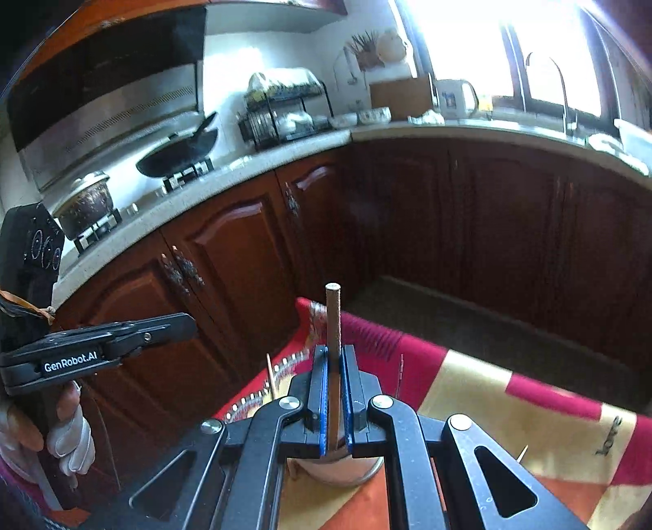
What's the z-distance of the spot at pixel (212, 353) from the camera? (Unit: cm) 75.8
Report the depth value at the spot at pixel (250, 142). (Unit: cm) 110.5
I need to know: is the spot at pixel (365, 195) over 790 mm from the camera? Yes
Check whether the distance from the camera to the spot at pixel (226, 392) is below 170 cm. Yes
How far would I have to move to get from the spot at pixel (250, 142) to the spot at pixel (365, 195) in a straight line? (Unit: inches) 26.6
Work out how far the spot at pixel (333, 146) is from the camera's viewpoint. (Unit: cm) 83.4
